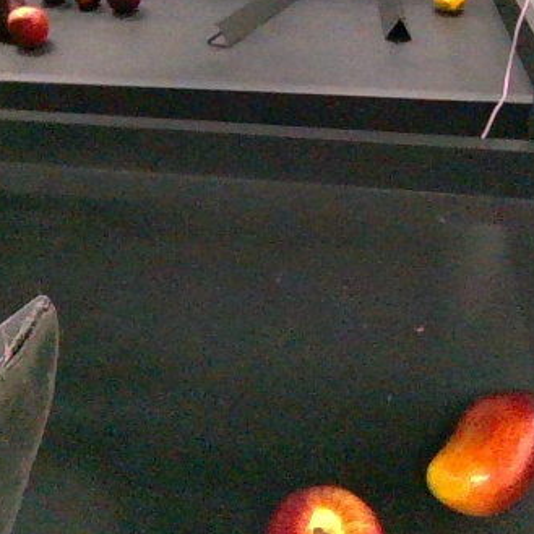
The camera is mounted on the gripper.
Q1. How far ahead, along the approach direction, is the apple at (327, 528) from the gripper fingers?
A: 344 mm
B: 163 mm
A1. B

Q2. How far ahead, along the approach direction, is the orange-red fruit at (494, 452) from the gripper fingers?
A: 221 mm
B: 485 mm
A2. A

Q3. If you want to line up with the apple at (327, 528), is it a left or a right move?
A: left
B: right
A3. B

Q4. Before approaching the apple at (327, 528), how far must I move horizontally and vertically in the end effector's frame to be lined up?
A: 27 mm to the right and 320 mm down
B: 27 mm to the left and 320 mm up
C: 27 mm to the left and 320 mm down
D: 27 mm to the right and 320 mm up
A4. A

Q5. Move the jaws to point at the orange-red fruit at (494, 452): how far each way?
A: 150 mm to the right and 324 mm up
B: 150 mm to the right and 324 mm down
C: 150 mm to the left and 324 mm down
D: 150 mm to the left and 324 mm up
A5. B

